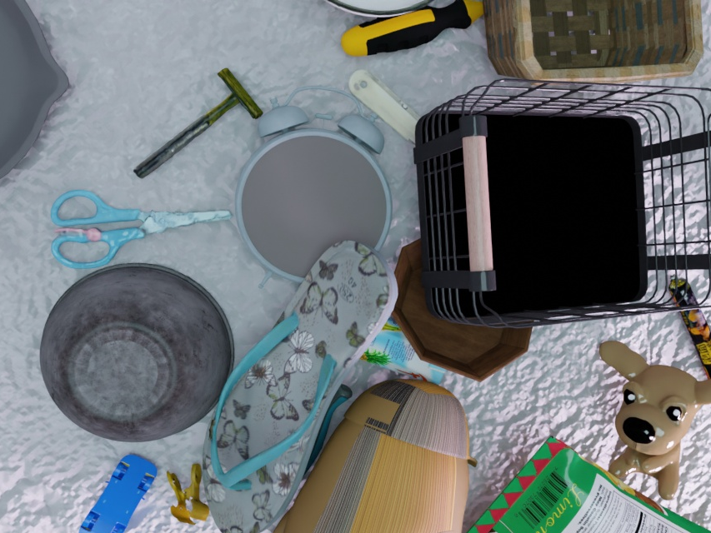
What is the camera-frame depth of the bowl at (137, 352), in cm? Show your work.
Opposite edges: (40, 352), (233, 352)
Physical span parallel to the image plane: about 14.7 cm
Span in pixels = 233 - 40 = 193 px
Focal length: about 760 px
Depth = focal length * physical span / span in pixels = 760 * 14.7 / 193 = 57.9 cm
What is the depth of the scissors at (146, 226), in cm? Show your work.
Opposite edges: (50, 217), (230, 217)
Physical span parallel to the image plane: about 14.0 cm
Span in pixels = 230 - 50 = 180 px
Depth = focal length * physical span / span in pixels = 760 * 14.0 / 180 = 59.1 cm
